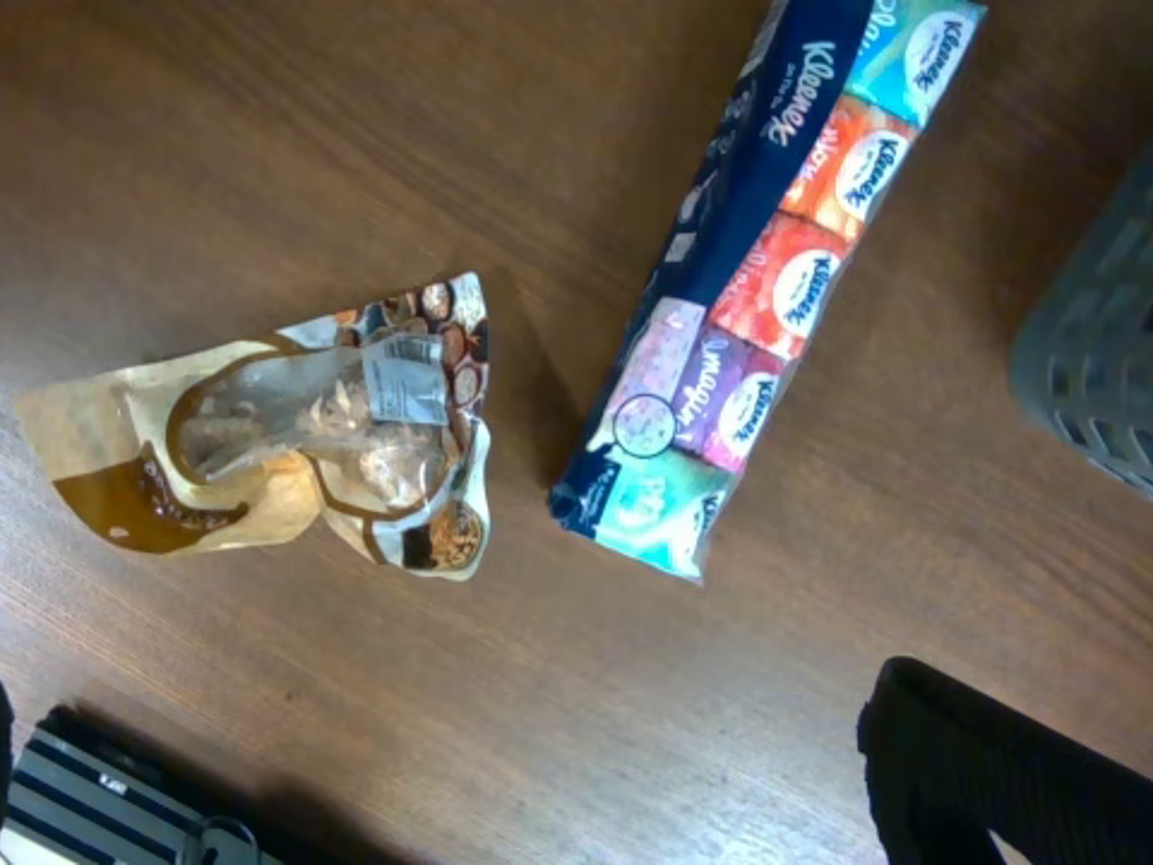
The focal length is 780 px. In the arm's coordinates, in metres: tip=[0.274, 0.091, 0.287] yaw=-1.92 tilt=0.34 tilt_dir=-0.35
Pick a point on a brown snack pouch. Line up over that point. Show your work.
Brown snack pouch: at (308, 421)
Where the gripper would land: (472, 442)
Error right in the picture ~ -0.076 m
Error up in the picture ~ 0.009 m
Picture right, in the arm's axes = (cos(yaw), sin(yaw)) = (cos(-1.92), sin(-1.92)) = (-0.342, -0.940)
Picture up, in the arm's axes = (-sin(yaw), cos(yaw)) = (0.940, -0.342)
Move = error right * picture right + error up * picture up = -0.076 * (-0.342, -0.940) + 0.009 * (0.940, -0.342) = (0.034, 0.068) m
Goal = tip + move = (0.274, 0.091) + (0.034, 0.068) = (0.308, 0.159) m
Distance to move = sqrt(0.034**2 + 0.068**2) = 0.076 m
Lined up before the move (within 0.02 m)? 0.076 >= 0.02, so no
